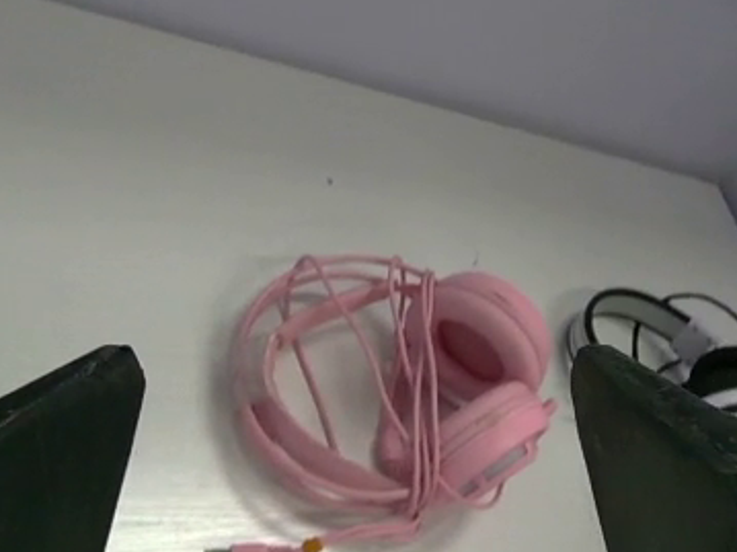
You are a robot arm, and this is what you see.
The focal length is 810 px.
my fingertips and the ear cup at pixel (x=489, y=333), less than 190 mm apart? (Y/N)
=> N
